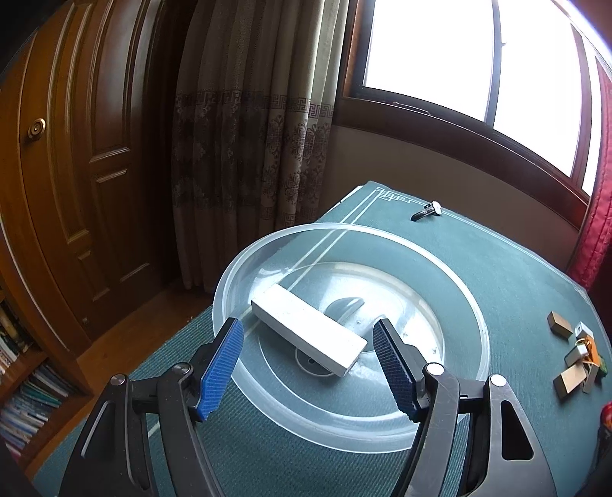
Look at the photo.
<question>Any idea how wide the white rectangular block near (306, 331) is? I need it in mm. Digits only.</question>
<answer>32</answer>
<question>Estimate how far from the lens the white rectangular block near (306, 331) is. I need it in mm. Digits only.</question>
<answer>158</answer>
